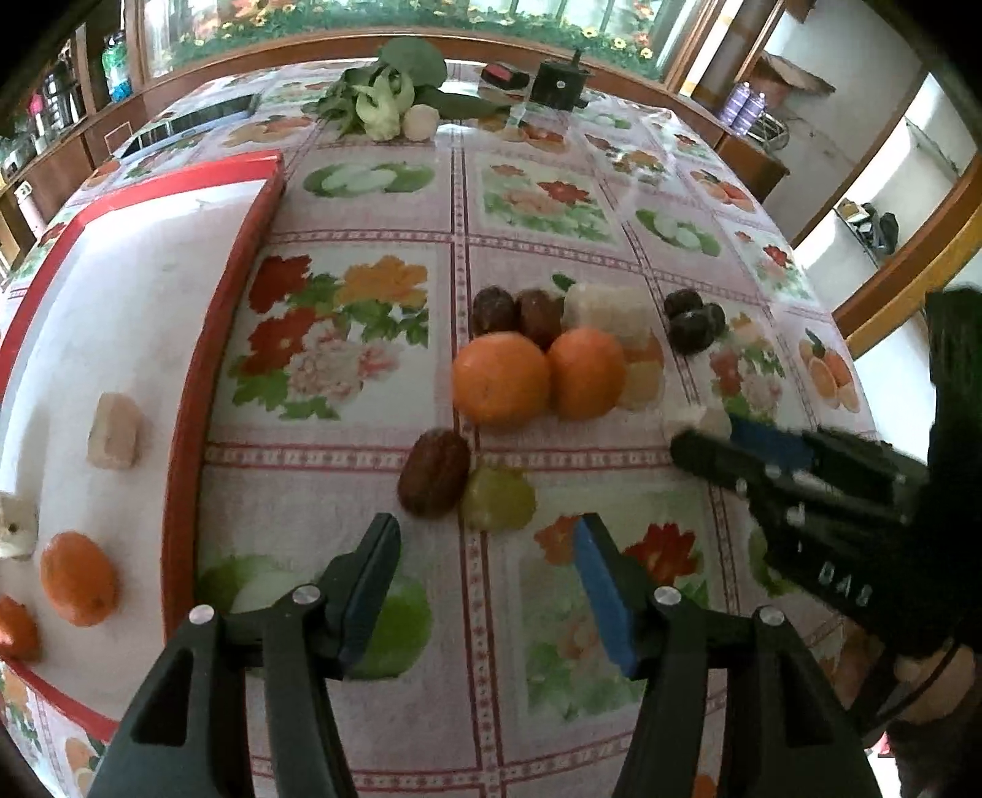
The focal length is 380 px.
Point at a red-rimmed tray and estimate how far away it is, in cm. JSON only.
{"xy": [185, 450], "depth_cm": 9.6}
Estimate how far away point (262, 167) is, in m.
0.16
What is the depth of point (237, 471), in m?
0.12
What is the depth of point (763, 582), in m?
0.14
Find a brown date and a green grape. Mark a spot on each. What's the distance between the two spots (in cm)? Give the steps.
Brown date: pixel (437, 464), depth ~ 11.9 cm
Green grape: pixel (499, 497), depth ~ 11.8 cm
Gap across the image ~ 2.2 cm
Depth gap = 11.9 - 11.8 = 0.1 cm
Distance = sqrt(gap across the image**2 + depth gap**2) = sqrt(2.2**2 + 0.1**2) = 2.2 cm
